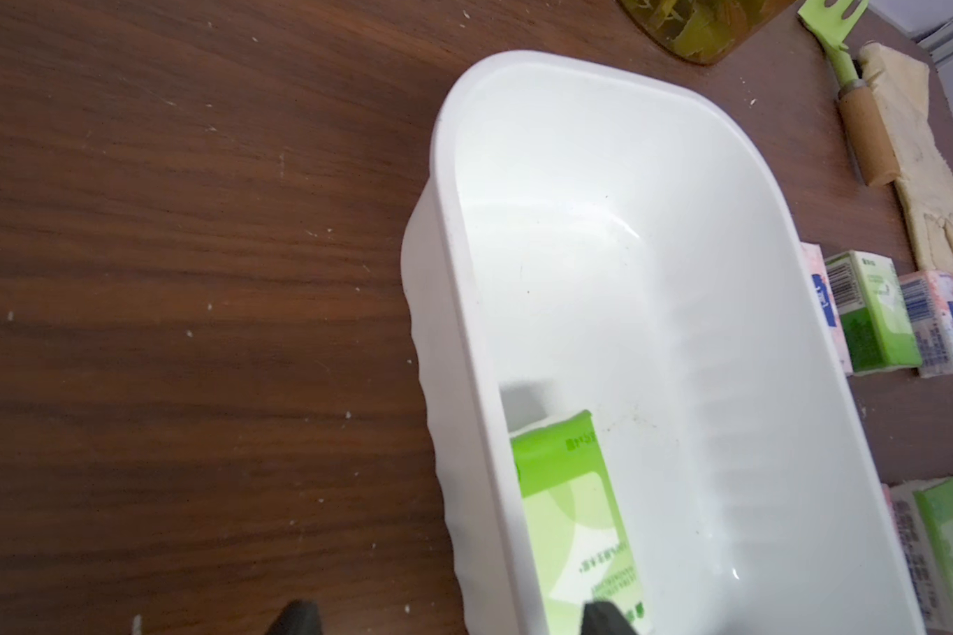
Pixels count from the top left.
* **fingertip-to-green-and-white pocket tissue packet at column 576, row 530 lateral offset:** right by 4 centimeters
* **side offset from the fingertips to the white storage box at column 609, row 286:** right by 7 centimeters
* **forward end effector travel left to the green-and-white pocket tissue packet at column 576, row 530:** 5 centimeters
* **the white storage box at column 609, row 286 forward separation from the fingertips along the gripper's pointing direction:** 16 centimeters
